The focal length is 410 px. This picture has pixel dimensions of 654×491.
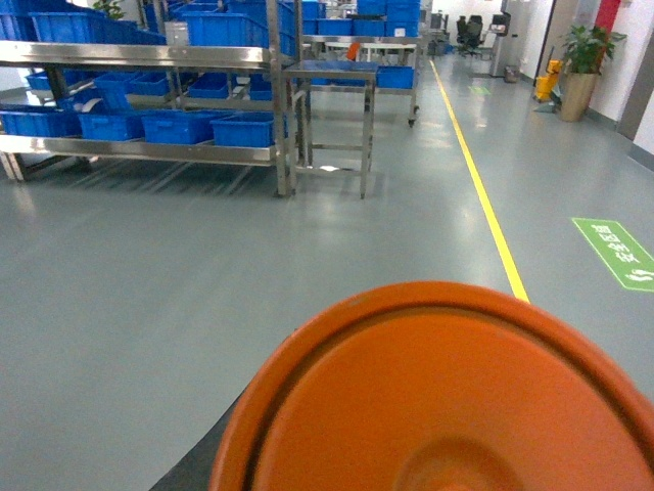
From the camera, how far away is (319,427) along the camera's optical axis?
0.286 ft

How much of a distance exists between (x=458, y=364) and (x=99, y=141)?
298.2 centimetres

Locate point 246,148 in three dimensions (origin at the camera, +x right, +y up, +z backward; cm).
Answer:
(-52.4, 63.4, -245.6)

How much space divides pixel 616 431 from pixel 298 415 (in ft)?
0.211

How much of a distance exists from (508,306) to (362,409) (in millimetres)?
40

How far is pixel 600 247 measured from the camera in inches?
87.45

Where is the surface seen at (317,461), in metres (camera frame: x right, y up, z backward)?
(-0.004, -0.043, -0.084)

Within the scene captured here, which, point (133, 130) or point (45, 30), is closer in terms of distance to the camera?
point (45, 30)

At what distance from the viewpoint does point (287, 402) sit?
9.0 centimetres

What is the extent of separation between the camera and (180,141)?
2.539 meters

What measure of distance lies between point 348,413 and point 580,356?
2.01 inches

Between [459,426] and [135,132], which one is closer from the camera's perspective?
[459,426]

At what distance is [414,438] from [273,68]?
2.487m

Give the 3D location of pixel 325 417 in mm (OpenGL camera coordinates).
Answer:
(-2, -35, -88)

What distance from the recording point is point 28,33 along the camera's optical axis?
92.15 inches

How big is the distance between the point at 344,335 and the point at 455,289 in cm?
2.8

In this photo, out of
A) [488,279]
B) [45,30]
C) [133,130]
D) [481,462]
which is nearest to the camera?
[481,462]

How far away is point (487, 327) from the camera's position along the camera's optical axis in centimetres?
9.2

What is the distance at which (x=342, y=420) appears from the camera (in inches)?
3.45

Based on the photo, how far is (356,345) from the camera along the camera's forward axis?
9.6 centimetres

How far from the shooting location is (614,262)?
208.2 centimetres

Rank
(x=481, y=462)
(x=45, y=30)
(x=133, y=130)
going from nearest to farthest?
(x=481, y=462), (x=45, y=30), (x=133, y=130)

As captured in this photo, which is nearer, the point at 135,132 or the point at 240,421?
the point at 240,421
